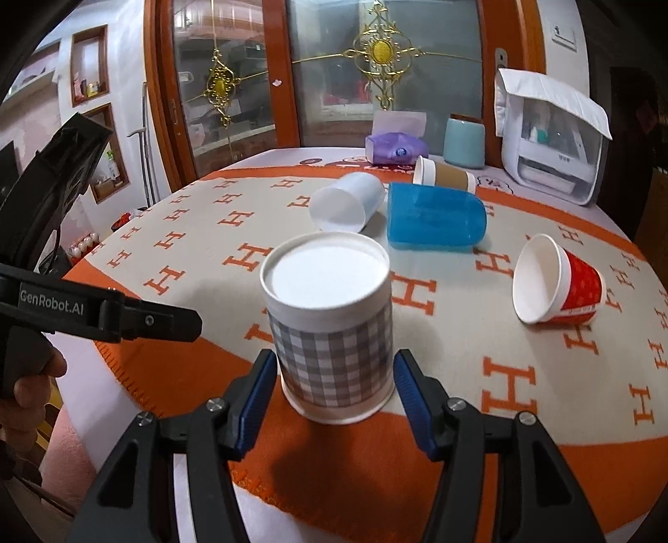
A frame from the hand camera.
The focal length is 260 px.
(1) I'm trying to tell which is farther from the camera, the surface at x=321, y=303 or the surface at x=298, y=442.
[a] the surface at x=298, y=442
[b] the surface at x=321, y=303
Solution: a
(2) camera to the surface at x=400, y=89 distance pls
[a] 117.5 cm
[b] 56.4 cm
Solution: b
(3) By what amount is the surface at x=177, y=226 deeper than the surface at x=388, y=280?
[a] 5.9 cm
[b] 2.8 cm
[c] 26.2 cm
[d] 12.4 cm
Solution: c
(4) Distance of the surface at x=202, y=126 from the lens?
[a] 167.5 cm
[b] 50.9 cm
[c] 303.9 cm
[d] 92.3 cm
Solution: d
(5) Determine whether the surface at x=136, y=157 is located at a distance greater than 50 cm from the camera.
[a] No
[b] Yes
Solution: b
